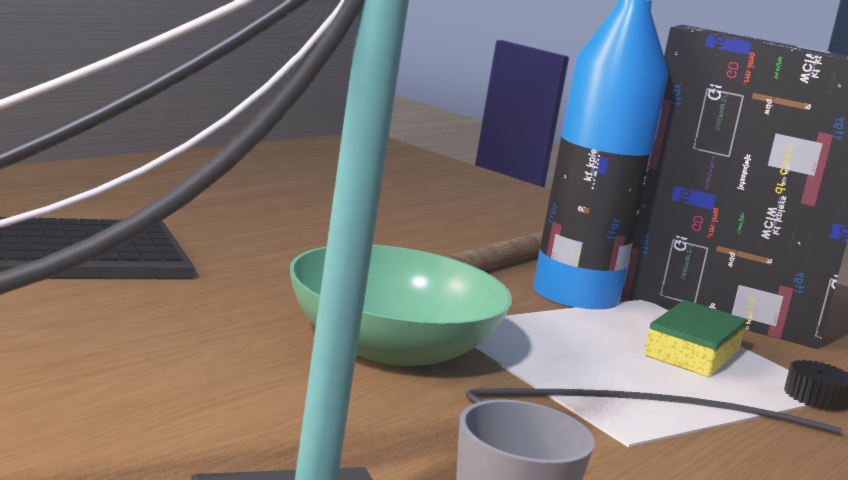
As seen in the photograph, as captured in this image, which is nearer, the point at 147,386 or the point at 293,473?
the point at 293,473

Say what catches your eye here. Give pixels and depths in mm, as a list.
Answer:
- box [746,184]: 1137 mm
- gear [817,385]: 987 mm

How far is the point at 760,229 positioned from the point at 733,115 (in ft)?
0.371

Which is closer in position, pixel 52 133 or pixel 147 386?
pixel 52 133

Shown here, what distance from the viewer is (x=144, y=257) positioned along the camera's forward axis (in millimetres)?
1049

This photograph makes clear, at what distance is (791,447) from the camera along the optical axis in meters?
0.912

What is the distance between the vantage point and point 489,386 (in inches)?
36.83

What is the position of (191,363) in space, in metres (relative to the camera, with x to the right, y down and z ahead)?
(-0.175, 0.093, 0.890)

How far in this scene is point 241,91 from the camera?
5.137 ft

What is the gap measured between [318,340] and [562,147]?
0.559 m

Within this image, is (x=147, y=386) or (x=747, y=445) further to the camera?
(x=747, y=445)

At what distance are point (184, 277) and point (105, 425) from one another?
29.5cm

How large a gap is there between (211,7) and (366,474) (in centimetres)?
89.6

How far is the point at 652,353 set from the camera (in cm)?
104.2

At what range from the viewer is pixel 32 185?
49.72 inches

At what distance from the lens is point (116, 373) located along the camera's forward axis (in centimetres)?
85.4

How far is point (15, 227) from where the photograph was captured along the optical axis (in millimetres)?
1072

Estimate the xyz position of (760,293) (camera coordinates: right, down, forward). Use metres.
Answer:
(0.328, 0.052, 1.154)
